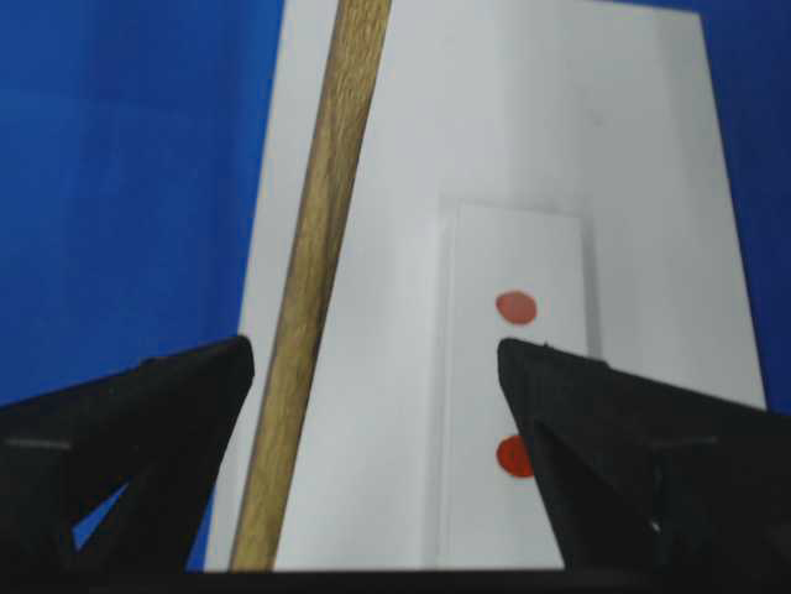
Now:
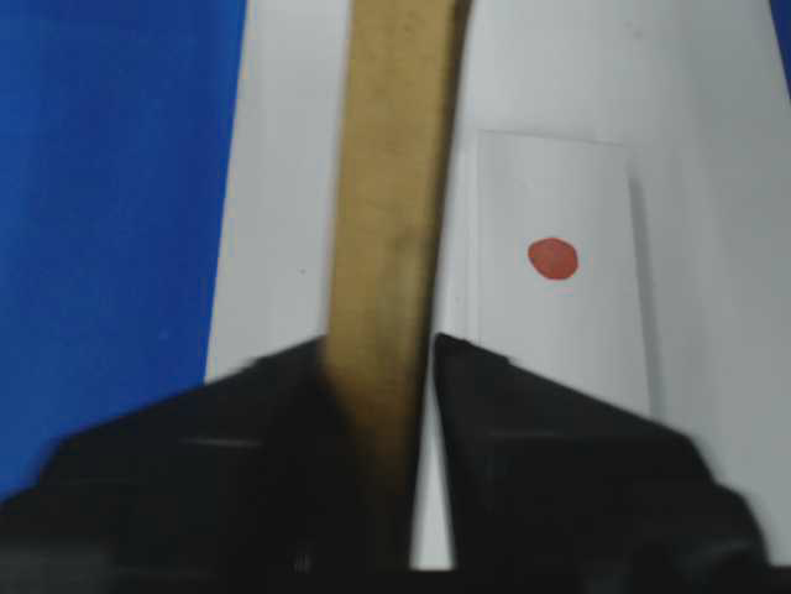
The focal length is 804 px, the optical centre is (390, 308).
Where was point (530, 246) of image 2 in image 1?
[498, 297]
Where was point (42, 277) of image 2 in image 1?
[101, 317]
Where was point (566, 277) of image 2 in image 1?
[527, 322]
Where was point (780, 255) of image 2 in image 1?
[712, 308]
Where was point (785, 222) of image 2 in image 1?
[717, 280]
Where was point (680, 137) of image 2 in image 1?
[630, 208]
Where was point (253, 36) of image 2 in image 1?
[276, 121]
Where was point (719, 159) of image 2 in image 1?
[663, 226]
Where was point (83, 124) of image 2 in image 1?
[136, 193]
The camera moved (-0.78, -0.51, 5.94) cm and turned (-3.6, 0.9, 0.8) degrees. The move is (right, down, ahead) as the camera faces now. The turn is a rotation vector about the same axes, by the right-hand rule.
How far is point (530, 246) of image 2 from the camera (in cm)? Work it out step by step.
Match in image 1: (498, 297)
Lens distortion: small
With the camera's turn undone = (498, 297) rotated by (3.6, -0.9, -0.8) degrees = (485, 245)
Parallax in x = 485 - 530 = -45 px
Pixels from centre = 485 - 390 = 95 px
Depth = (focal length * move right - pixels from centre * move ahead) / parallax = (804 * (-0.78) - 95 * 5.94) / (-45) = (-627.12 - 564.3) / (-45) = -1191.42 / (-45) = 26.5 cm
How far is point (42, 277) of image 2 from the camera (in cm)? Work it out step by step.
Match in image 1: (101, 317)
Lens distortion: small
With the camera's turn undone = (101, 317) rotated by (3.6, -0.9, -0.8) degrees = (86, 271)
Parallax in x = 86 - 42 = 44 px
Pixels from centre = 86 - 390 = -304 px
Depth = (focal length * move right - pixels from centre * move ahead) / parallax = (804 * (-0.78) - (-304) * 5.94) / 44 = (-627.12 - (-1805.76)) / 44 = 1178.64 / 44 = 26.8 cm
